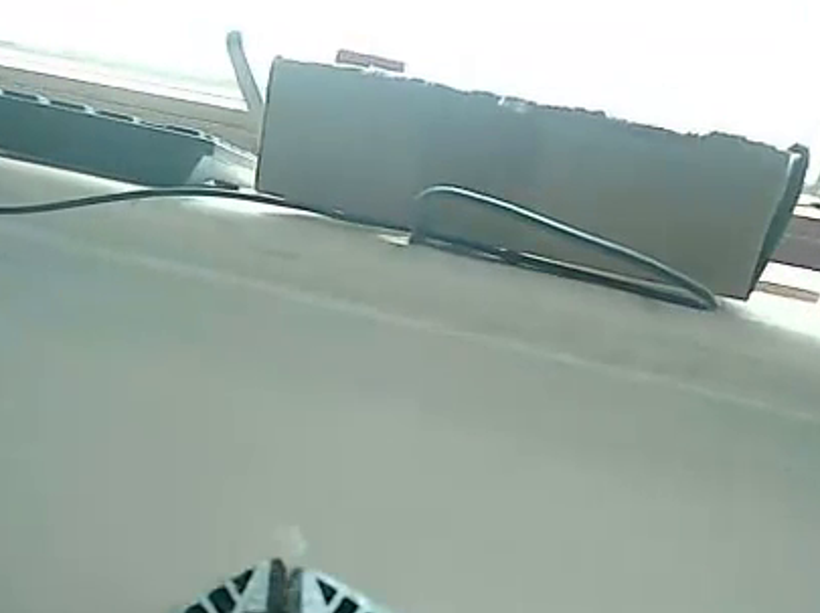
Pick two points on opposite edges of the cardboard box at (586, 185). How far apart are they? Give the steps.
Real size ≈ 18.3 cm
Endpoints: (263, 120), (783, 226)
Apparent size = √((783 − 263)² + (226 − 120)²) = 531 px
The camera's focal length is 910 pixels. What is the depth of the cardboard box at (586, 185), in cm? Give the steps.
Depth = focal length × real size ÷ apparent size = 910 × 18.3 ÷ 531 = 31.4 cm
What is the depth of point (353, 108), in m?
0.327
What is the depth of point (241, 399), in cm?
38.2
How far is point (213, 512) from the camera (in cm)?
39.9
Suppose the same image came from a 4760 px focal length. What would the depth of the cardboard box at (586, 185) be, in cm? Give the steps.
Depth = focal length × real size ÷ apparent size = 4760 × 18.3 ÷ 531 = 164.0 cm
